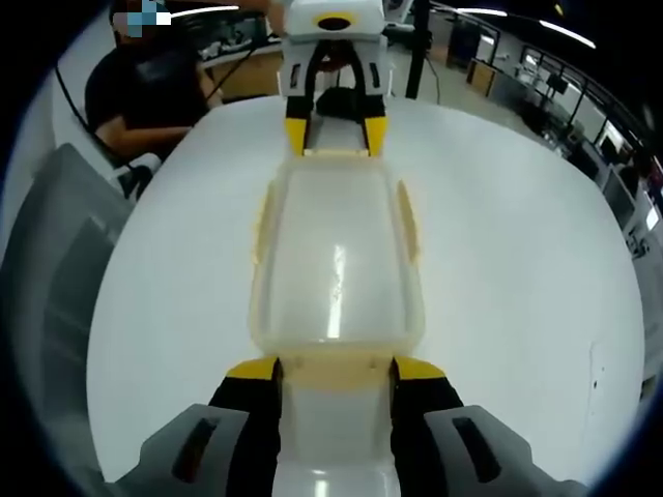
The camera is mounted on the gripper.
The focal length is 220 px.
Measured point to point, the point at (248, 315) and the container at (334, 259) are 7.1 cm apart.
Comparing the point at (361, 436) and the table at (518, 269), the more distant object is the table at (518, 269).
In this image, the depth of the container at (334, 259) is roughly 15.2 cm.
From where the picture was taken, the point at (313, 250) is about 15.8 cm away.
With the point at (291, 295) set to zero depth, the point at (470, 203) sits at 4.6 cm.
From the lens, the point at (203, 182) is about 20.2 cm away.
The z-distance from the camera to the point at (448, 329) is 12.9 cm.
In this image, the depth of the point at (248, 315) is roughly 13.5 cm.
